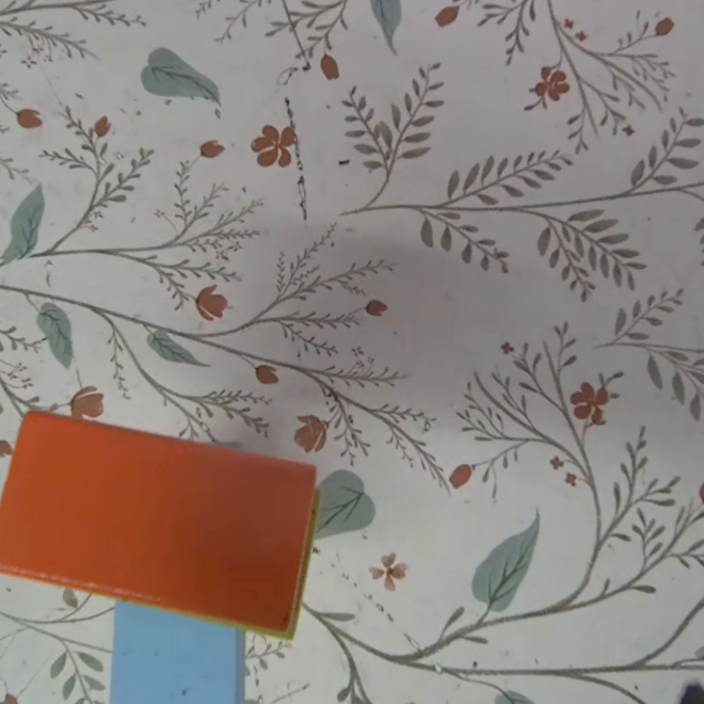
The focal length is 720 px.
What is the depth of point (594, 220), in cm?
26.2
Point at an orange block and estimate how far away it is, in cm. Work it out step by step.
Location: (176, 525)
Opposite edges: (3, 492), (309, 553)
Size in the image = √((309 - 3)² + (553 - 492)²) = 312 px
True size ≈ 6.1 cm
Depth = focal length × true size / size in the image = 720 × 6.1 / 312 = 14.1 cm
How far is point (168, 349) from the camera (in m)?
0.251
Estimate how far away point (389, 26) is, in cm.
27.8
